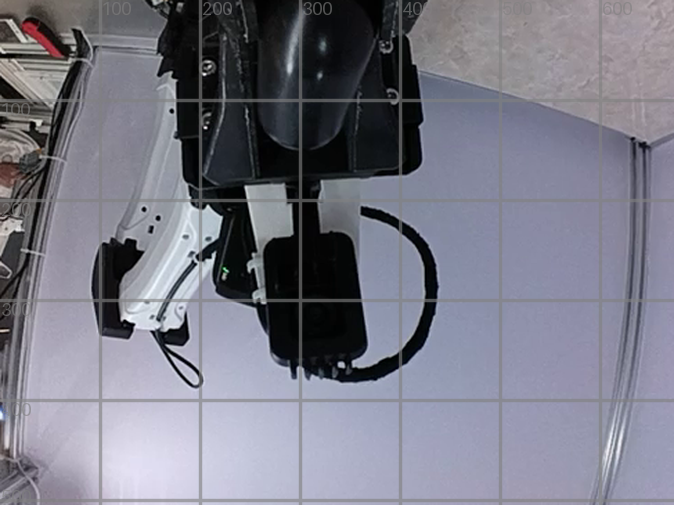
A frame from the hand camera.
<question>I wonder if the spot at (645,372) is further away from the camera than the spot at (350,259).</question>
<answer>Yes.</answer>
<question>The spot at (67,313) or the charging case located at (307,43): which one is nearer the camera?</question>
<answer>The charging case located at (307,43).</answer>
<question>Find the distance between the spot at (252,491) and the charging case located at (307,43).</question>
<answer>Around 73.0 cm.</answer>
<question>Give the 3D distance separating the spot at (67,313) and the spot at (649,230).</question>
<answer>Around 101.4 cm.</answer>
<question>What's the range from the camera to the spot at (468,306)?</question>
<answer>Around 75.2 cm.</answer>
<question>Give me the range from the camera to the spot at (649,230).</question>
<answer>Around 78.5 cm.</answer>
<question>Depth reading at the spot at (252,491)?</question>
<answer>Around 67.8 cm.</answer>
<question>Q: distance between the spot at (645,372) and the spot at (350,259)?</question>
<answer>Around 79.8 cm.</answer>
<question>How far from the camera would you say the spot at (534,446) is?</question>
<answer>Around 74.3 cm.</answer>
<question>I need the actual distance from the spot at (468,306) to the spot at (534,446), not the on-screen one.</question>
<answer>Around 27.6 cm.</answer>
